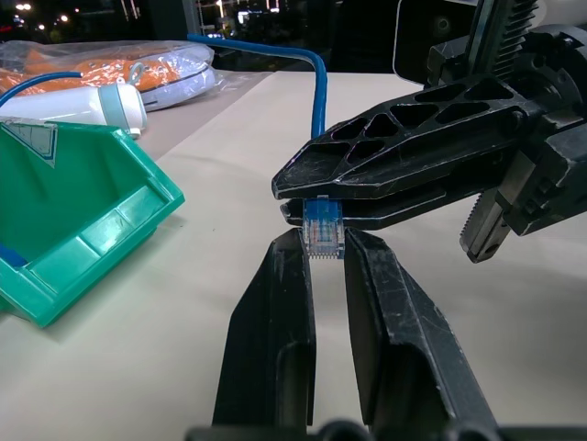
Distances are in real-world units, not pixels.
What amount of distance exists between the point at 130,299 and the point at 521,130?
207 millimetres

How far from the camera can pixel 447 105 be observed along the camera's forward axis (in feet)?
0.340

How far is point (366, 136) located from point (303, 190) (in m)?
0.026

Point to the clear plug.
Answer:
(323,229)

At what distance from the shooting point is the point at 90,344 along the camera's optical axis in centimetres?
18.5

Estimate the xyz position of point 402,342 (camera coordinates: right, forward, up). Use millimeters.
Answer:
(18, 59, -20)

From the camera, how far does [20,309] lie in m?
0.166

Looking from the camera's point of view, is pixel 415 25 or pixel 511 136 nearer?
pixel 511 136

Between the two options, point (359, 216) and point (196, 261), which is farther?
point (196, 261)

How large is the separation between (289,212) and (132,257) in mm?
176

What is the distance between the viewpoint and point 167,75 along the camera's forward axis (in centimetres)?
49.1

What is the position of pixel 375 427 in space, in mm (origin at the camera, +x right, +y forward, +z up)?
(16, 68, -39)

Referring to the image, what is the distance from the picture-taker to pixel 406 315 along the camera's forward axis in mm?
63

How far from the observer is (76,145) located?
0.240 metres

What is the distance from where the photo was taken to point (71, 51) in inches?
19.93

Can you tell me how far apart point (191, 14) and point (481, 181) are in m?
1.211

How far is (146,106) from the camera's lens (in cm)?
48.4

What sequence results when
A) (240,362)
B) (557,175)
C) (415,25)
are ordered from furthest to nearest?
(415,25)
(557,175)
(240,362)
